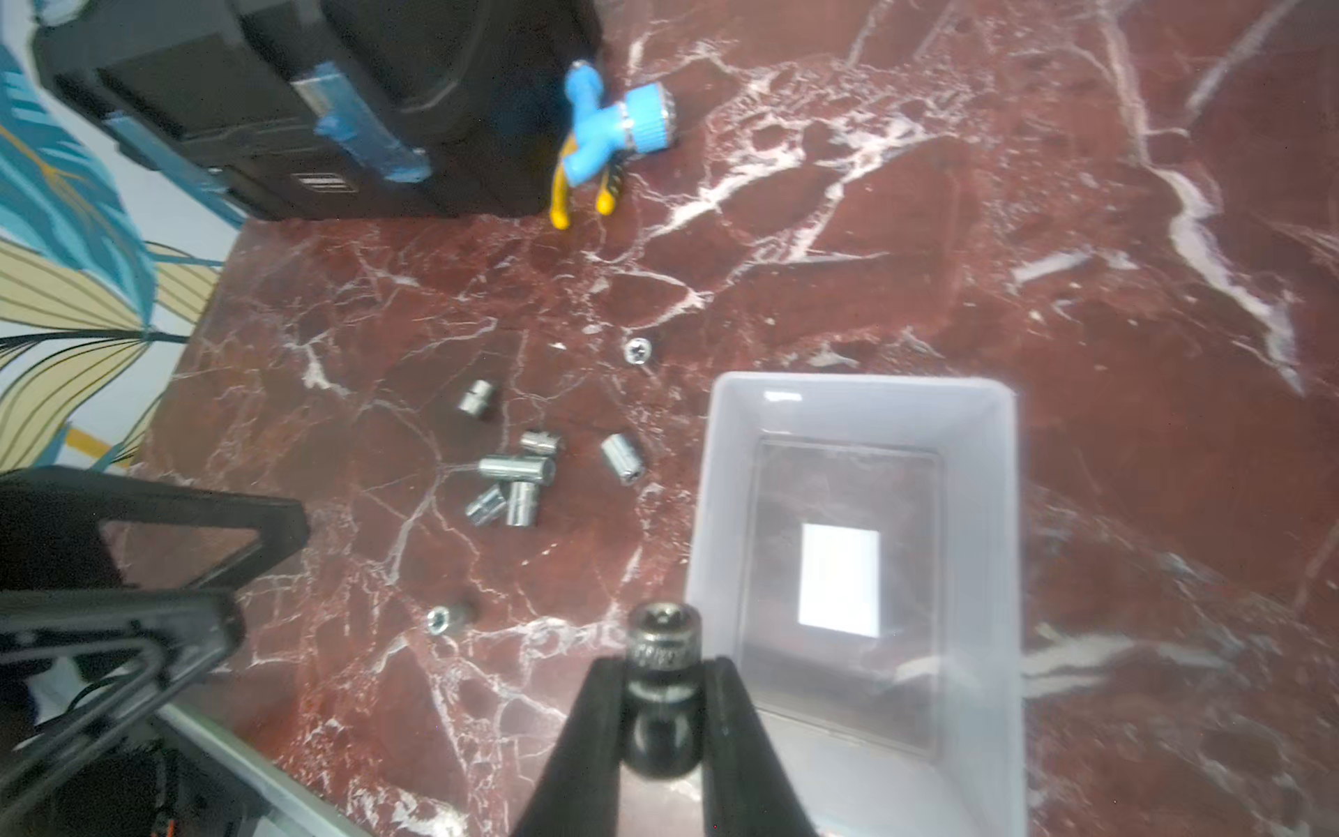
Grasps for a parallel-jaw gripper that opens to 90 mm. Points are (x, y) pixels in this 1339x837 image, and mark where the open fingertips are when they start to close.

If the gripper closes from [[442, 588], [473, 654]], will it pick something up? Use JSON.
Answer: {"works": true}

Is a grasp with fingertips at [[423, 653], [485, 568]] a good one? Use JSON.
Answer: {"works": true}

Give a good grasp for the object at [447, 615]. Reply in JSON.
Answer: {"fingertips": [[456, 652], [460, 586]]}

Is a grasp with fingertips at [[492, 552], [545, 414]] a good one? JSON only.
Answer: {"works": true}

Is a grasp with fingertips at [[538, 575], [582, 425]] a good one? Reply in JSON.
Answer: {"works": false, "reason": "slips"}

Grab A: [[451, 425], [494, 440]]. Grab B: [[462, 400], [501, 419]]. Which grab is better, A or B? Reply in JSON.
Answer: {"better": "B", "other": "misses"}

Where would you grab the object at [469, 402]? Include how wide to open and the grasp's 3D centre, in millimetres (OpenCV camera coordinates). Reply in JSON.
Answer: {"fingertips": [[479, 439], [483, 367]], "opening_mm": 52, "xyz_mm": [-126, -6, 339]}

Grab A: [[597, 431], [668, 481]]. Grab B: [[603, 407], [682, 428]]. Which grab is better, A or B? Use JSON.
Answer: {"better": "A", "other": "misses"}

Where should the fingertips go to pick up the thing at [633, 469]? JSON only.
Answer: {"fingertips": [[606, 480], [651, 439]]}

